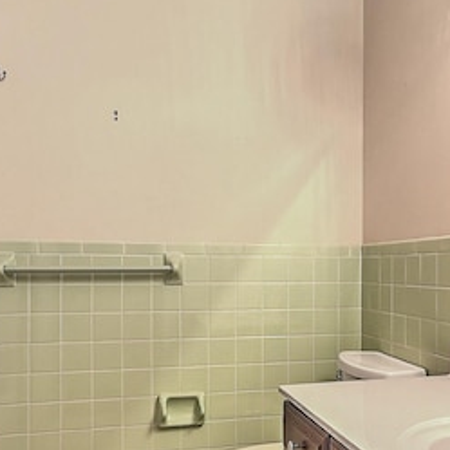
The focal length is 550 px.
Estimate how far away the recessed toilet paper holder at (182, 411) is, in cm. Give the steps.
Edges: (154, 411), (205, 411)
Physical size: about 19.9 cm
Apparent size = 205 - 154 = 51 px
Distance = focal length * physical size / apparent size = 550 * 19.9 / 51 = 214.6 cm
